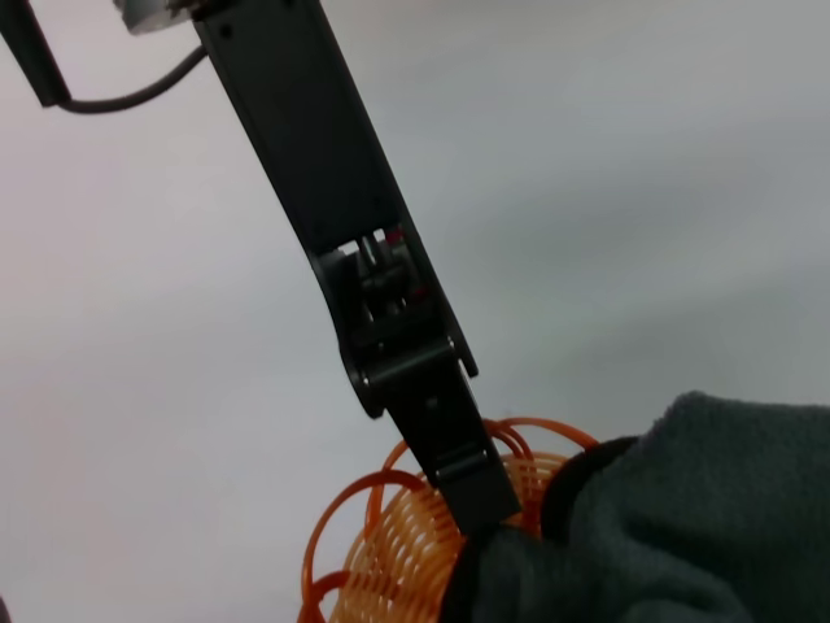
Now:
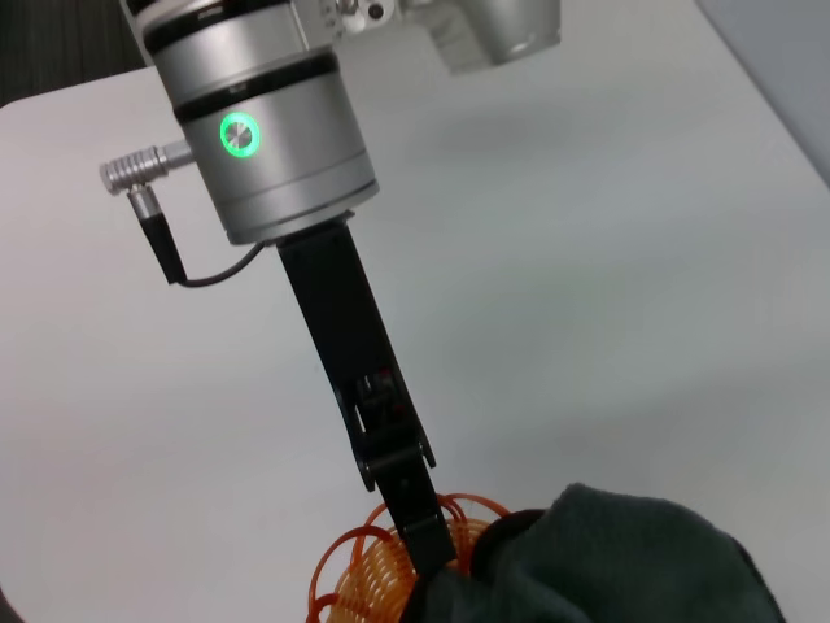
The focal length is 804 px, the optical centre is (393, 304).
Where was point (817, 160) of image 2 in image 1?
out of view
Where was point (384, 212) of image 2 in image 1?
[402, 78]
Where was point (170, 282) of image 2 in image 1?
[45, 105]
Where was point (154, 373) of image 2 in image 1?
[133, 292]
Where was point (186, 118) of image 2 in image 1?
out of view
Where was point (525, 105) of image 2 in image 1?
out of view
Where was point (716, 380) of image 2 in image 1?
out of view
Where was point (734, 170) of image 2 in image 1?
out of view
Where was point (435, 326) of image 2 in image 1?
[472, 216]
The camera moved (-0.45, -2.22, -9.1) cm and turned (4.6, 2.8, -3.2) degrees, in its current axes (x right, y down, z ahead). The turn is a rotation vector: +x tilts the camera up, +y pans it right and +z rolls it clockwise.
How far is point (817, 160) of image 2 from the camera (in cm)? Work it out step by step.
Same point in image 1: out of view, so can't triangulate
Depth ≈ 50.9 cm
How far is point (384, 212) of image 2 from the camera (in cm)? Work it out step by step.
Same point in image 1: (402, 78)
Lens distortion: small
Corrected for the turn = (402, 78) rotated by (-4.6, -2.8, 3.2) degrees = (373, 146)
Disparity in y = 146 - 212 = -66 px
Pixels from centre = 146 - 304 = -158 px
Depth = (focal length * move down - pixels from centre * move ahead) / disparity = (804 * (-2.22) - (-158) * (-9.1)) / (-66) = (-1784.88 - 1437.8) / (-66) = -3222.68 / (-66) = 48.8 cm
